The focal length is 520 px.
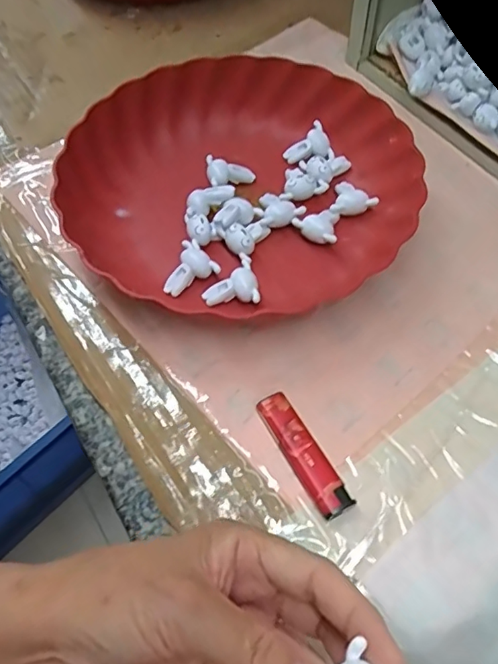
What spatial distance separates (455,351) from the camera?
334mm

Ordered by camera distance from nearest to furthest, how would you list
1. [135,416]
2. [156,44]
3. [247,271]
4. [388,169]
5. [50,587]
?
[50,587] → [135,416] → [247,271] → [388,169] → [156,44]

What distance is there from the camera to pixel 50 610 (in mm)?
195

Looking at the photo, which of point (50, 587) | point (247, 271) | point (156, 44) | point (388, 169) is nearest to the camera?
point (50, 587)

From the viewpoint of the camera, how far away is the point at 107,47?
531 millimetres

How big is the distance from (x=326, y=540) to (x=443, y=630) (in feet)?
0.218

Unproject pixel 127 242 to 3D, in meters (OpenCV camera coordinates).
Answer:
(-0.089, -0.065, 0.379)

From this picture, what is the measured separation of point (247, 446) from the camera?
0.989 feet

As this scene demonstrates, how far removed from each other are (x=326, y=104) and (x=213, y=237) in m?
0.159

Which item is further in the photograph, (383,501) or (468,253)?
(468,253)

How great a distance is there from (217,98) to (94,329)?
0.235m

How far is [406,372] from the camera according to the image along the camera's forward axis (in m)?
0.327

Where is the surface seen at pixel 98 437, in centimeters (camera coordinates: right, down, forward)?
(-9.0, 6.4, 31.4)

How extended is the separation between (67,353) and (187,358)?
8.0 cm

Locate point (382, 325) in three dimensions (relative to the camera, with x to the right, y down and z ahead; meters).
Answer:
(0.089, -0.004, 0.346)

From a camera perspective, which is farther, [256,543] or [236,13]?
[236,13]

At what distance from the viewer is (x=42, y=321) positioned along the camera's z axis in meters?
0.355

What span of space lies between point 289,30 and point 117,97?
239 mm

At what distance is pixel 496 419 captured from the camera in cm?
30.8

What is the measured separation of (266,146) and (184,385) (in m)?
0.225

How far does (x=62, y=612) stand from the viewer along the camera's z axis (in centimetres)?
19.1

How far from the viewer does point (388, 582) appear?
0.262 meters

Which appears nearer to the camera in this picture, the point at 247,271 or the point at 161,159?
the point at 247,271
